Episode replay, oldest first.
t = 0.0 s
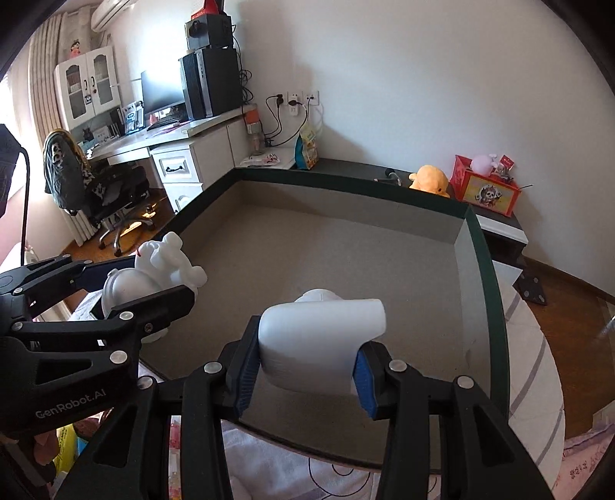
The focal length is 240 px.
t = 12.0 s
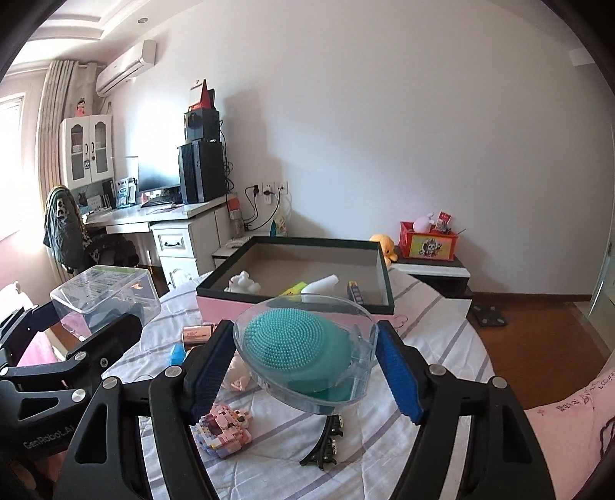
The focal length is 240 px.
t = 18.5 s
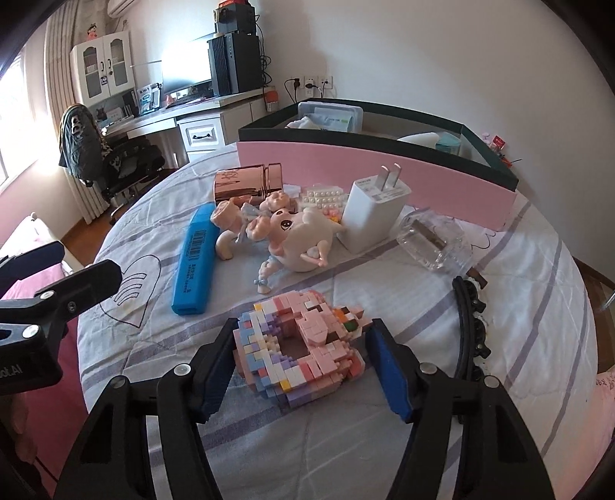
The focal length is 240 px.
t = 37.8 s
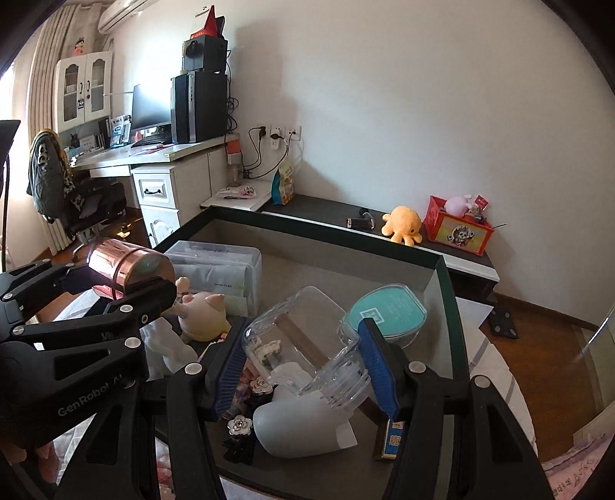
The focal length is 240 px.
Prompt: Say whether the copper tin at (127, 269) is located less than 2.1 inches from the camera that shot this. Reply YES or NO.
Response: NO

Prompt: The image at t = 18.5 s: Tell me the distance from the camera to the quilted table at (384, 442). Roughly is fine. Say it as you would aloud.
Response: three inches

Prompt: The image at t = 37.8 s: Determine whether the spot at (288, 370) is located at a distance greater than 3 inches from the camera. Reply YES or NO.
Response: YES

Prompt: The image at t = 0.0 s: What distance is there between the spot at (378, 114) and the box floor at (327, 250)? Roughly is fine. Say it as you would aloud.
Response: forty-two inches

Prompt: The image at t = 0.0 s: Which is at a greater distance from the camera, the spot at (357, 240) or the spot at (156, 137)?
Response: the spot at (156, 137)

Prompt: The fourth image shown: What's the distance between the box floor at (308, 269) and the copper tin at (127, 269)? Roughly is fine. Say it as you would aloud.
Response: eight inches

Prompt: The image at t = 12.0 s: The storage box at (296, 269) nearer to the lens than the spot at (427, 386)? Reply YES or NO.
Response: NO

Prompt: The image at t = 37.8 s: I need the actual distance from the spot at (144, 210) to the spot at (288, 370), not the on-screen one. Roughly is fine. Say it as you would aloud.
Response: forty-eight inches

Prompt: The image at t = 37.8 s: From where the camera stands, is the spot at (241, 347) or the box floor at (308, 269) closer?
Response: the spot at (241, 347)

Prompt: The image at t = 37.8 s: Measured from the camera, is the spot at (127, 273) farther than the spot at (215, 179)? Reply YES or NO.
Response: NO

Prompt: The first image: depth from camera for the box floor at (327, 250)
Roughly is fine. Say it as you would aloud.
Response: nine inches

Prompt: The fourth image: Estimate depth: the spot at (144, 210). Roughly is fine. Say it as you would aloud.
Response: thirty-nine inches

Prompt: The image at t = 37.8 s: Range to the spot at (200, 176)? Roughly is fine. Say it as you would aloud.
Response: thirty-nine inches

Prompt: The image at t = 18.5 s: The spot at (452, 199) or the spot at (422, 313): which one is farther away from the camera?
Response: the spot at (452, 199)

